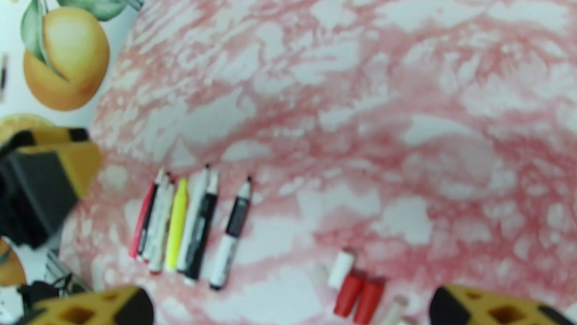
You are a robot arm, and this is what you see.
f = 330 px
fingers closest to the black pen seen at 208,203 or the white cap seen at 344,261: the white cap
left or right the yellow pen seen at 178,213: left
fingertips to the yellow pen seen at 178,213 along approach axis: 25cm
